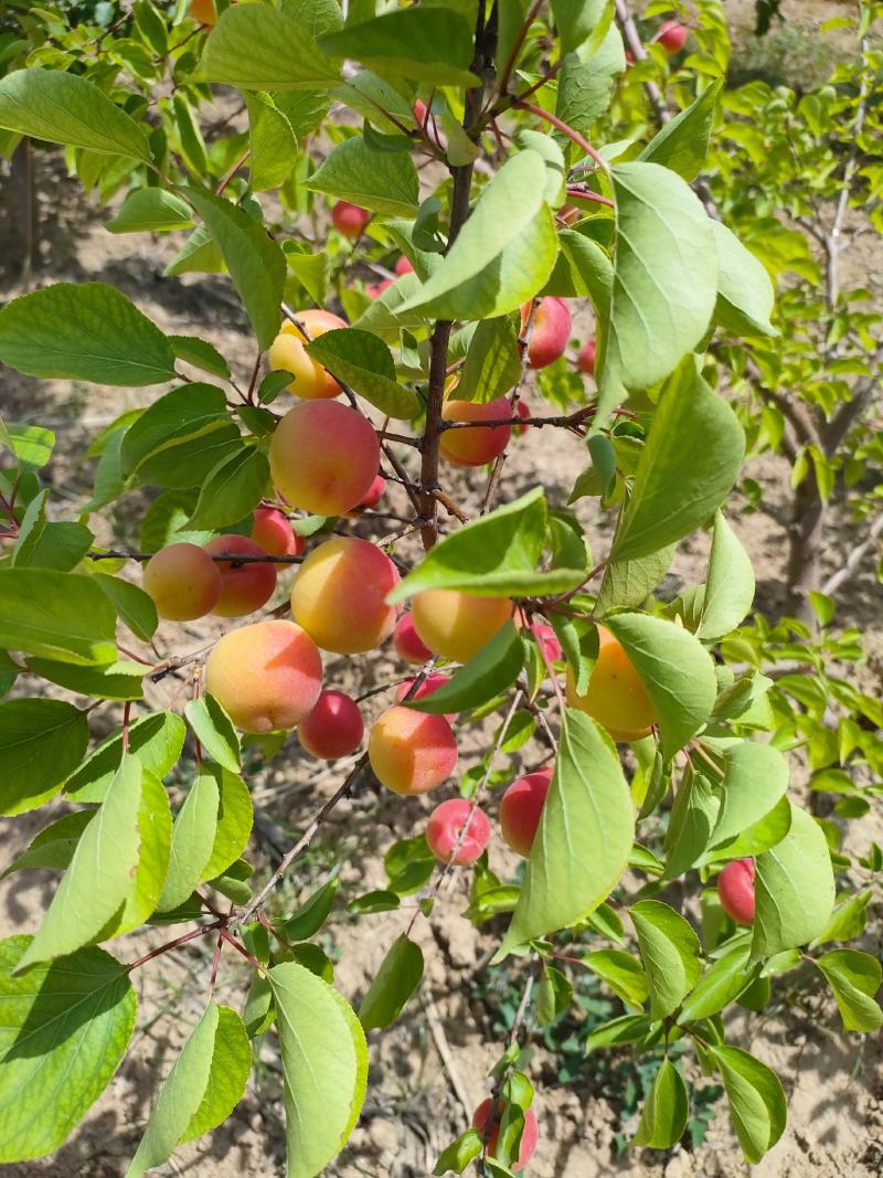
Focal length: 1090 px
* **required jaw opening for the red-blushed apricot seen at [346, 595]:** 3.5cm.
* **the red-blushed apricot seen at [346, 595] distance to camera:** 32.0cm.
